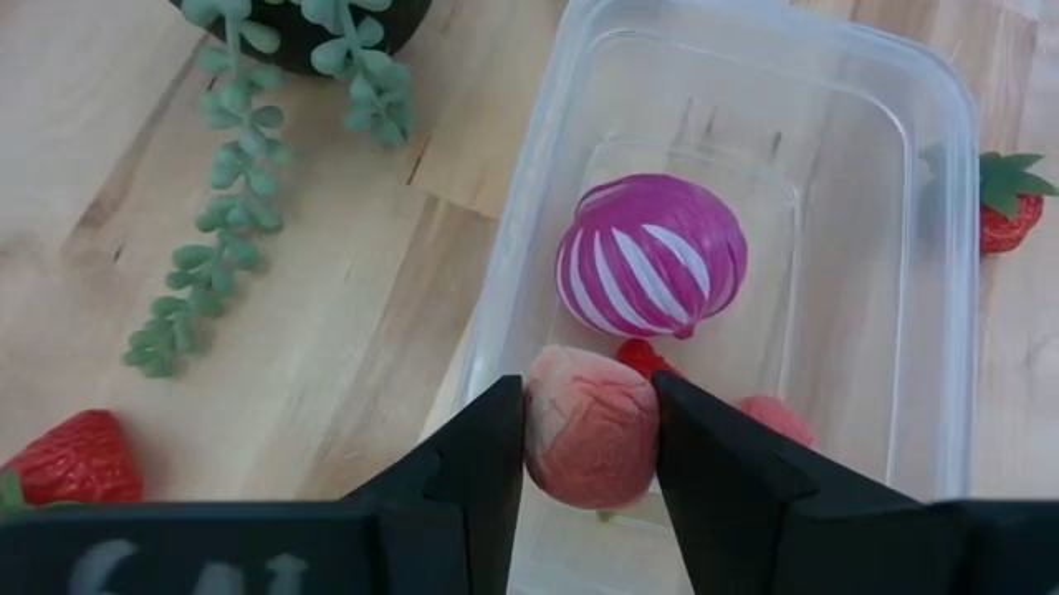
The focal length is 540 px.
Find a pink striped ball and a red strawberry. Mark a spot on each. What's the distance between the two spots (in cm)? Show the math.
Pink striped ball: pixel (652, 247), depth ≈ 13.4 cm
Red strawberry: pixel (75, 465), depth ≈ 13.5 cm
Difference in the image plane ≈ 15.7 cm
Depth difference = 13.5 - 13.4 = 0.1 cm
Distance = √(difference in the image plane² + depth difference²) = √(15.7² + 0.1²) = 15.7 cm
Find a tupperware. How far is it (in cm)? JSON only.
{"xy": [748, 96], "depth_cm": 20.9}
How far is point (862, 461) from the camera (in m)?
0.179
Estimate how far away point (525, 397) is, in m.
0.101
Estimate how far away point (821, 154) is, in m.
0.205
